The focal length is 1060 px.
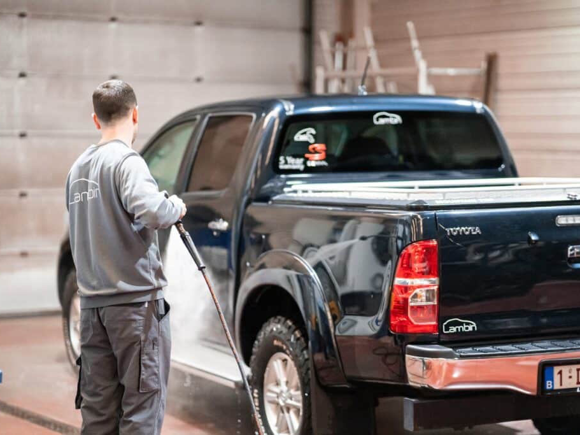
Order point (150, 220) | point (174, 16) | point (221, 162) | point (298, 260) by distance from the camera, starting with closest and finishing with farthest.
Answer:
point (150, 220), point (298, 260), point (221, 162), point (174, 16)

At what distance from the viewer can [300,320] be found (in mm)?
5220

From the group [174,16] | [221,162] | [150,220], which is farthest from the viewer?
[174,16]

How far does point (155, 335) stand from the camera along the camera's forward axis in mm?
4193

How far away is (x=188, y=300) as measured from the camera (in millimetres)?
6184

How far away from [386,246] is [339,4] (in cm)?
776

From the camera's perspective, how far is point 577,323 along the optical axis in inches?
184

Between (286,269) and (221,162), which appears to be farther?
(221,162)

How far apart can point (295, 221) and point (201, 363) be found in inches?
46.4

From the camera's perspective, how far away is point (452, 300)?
4.40 m

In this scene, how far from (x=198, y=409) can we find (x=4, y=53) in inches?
205

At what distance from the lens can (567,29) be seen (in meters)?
8.85

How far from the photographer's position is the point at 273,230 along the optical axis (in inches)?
215

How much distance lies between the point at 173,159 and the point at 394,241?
2701 millimetres

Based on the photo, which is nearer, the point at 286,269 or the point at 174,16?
the point at 286,269

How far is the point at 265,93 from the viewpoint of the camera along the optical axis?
38.5 ft

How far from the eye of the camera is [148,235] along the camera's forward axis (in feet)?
13.9

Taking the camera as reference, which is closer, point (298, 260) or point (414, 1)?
point (298, 260)

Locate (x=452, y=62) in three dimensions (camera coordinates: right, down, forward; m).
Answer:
(1.55, -1.48, 10.15)

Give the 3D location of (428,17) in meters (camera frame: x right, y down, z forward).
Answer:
(1.36, -1.97, 10.51)

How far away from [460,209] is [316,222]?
0.84 metres

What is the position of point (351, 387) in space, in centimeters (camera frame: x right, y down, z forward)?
(28, 77, 481)

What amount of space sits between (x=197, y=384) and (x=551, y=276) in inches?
133
